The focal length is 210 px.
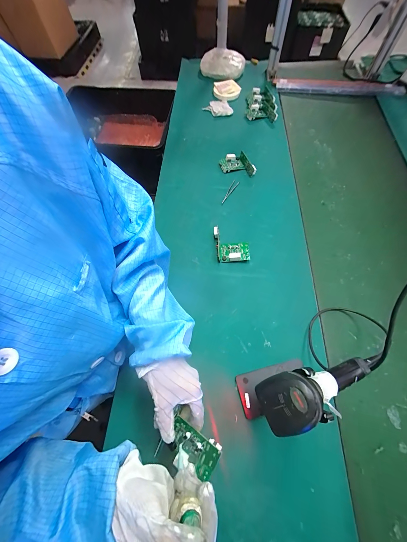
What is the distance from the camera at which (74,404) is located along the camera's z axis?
1.314ft

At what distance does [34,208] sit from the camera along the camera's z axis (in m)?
0.167

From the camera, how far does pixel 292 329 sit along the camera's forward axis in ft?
1.623

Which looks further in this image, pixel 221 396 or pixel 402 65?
pixel 402 65

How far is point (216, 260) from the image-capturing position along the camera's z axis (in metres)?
0.573

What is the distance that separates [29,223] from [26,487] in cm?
26.8

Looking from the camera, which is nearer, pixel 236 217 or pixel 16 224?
pixel 16 224

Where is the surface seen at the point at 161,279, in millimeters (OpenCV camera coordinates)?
(-68, 13, 345)

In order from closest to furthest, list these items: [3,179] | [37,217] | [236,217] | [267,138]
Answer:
[3,179] < [37,217] < [236,217] < [267,138]

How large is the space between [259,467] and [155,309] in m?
0.358

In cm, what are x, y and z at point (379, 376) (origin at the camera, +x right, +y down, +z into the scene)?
(37.1, 22.4, 45.2)

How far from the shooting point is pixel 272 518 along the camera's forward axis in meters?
0.368

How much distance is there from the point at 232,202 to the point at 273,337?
414 mm

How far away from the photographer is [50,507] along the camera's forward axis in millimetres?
216

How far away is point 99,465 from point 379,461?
19.58 inches

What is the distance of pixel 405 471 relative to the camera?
394mm

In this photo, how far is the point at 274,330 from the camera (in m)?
0.499

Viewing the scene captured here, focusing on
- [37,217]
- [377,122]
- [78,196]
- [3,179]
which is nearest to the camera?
[3,179]

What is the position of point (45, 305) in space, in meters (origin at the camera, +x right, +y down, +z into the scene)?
(-0.137, 0.030, 0.186)

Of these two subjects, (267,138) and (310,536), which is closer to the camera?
(310,536)

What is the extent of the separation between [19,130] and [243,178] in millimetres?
636

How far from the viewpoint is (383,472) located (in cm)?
39.3

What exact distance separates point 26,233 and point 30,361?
11.3 centimetres
